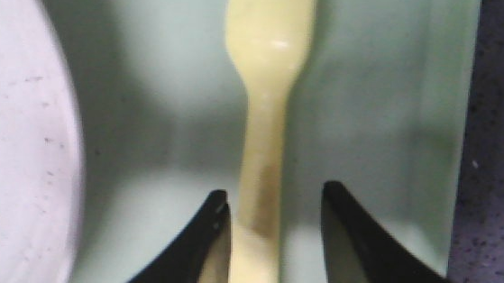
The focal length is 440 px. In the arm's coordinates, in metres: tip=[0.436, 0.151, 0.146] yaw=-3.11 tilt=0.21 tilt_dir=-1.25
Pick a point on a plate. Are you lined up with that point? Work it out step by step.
Plate: pixel (33, 132)
Going straight down, the gripper lands at: (287, 186)
Gap right in the image ≈ -0.071 m
Gap up in the image ≈ 0.022 m
Image right, in the arm's axes = (cos(yaw), sin(yaw)) = (cos(-3.11), sin(-3.11)) = (-1.000, -0.032)
Image up, in the arm's axes = (-sin(yaw), cos(yaw)) = (0.032, -1.000)
Move = gap right · image right + gap up · image up = -0.071 · (-1.000, -0.032) + 0.022 · (0.032, -1.000) = (0.072, -0.020) m
Goal = tip + move = (0.436, 0.151) + (0.072, -0.020) = (0.508, 0.131) m
Distance to move = √(0.072² + (-0.020)²) = 0.075 m
Lined up (within 0.02 m)? 0.075 ≥ 0.02, so no
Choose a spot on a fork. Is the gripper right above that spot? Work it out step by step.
Fork: pixel (270, 20)
Going straight down, the gripper lands at: (287, 186)
Gap right in the image ≈ -0.003 m
Gap up in the image ≈ 0.052 m
Image right, in the arm's axes = (cos(yaw), sin(yaw)) = (cos(-3.11), sin(-3.11)) = (-1.000, -0.032)
Image up, in the arm's axes = (-sin(yaw), cos(yaw)) = (0.032, -1.000)
Move = gap right · image right + gap up · image up = -0.003 · (-1.000, -0.032) + 0.052 · (0.032, -1.000) = (0.005, -0.052) m
Goal = tip + move = (0.436, 0.151) + (0.005, -0.052) = (0.441, 0.099) m
Distance to move = √(0.005² + (-0.052)²) = 0.052 m
Lined up (within 0.02 m)? 0.052 ≥ 0.02, so no
